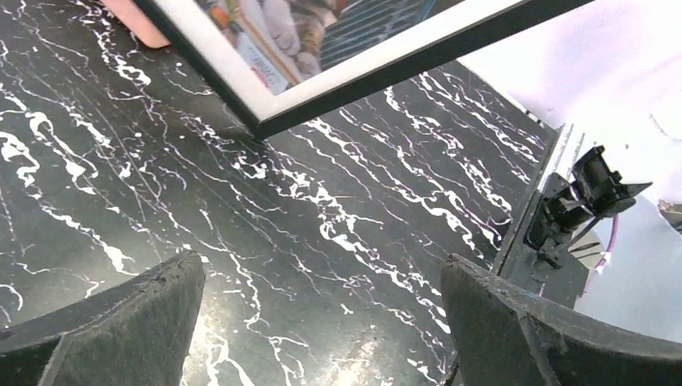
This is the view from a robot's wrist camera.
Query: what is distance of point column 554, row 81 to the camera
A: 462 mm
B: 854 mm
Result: B: 854 mm
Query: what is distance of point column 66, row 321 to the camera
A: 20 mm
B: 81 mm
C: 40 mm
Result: B: 81 mm
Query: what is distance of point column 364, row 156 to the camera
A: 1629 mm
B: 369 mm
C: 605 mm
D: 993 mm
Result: C: 605 mm
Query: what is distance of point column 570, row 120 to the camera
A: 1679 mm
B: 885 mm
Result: B: 885 mm
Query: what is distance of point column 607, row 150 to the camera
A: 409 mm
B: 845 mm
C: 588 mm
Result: C: 588 mm
